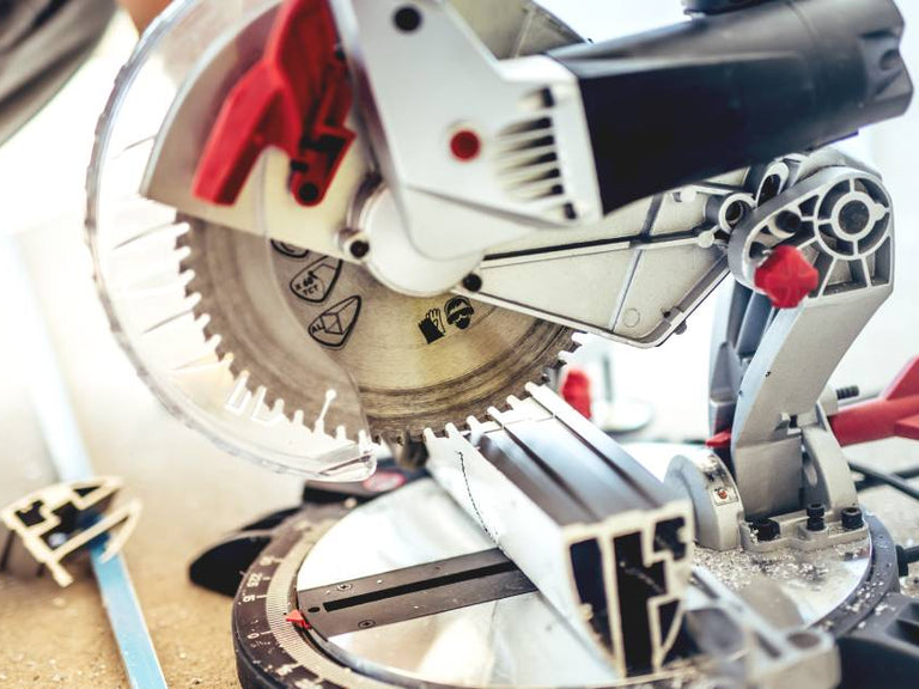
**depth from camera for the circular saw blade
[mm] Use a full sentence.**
Measured from the camera, the circular saw blade is 952 millimeters away.

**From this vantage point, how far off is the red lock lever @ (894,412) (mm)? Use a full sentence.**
From where the picture was taken, the red lock lever @ (894,412) is about 1088 millimeters away.

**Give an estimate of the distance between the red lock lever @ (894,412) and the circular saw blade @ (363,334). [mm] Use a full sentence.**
Measured point to point, the red lock lever @ (894,412) and the circular saw blade @ (363,334) are 347 millimeters apart.

